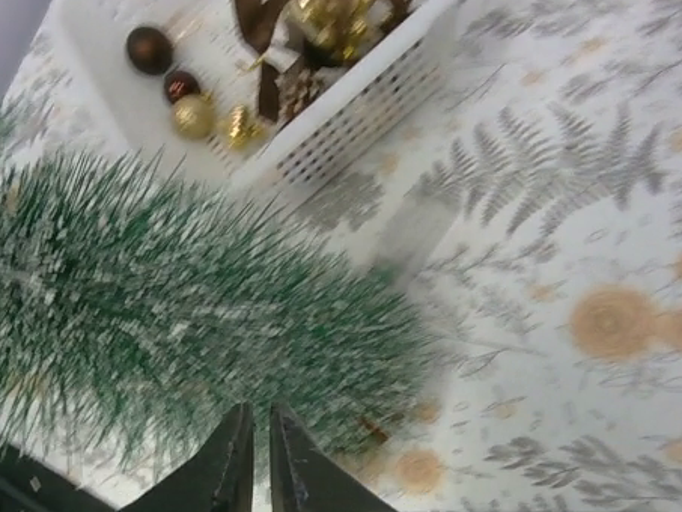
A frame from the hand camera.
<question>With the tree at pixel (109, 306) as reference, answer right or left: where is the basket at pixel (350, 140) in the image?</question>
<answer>right</answer>
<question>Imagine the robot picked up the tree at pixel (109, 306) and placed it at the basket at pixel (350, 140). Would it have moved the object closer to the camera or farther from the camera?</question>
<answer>farther</answer>
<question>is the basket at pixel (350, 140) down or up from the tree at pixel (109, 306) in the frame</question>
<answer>up</answer>
